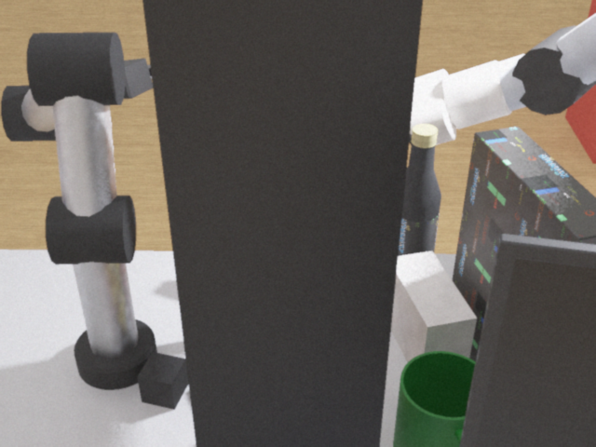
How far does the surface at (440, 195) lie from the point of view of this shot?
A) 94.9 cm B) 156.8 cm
A

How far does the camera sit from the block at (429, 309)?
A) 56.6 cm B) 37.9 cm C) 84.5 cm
C

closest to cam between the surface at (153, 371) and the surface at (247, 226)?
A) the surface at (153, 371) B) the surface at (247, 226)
B

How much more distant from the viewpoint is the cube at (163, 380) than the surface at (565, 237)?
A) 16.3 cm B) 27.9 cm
A

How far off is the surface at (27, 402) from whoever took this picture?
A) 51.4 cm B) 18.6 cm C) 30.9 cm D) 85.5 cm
D

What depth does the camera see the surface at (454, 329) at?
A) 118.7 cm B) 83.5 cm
B

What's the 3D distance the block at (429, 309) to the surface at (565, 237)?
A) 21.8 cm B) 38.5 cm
A

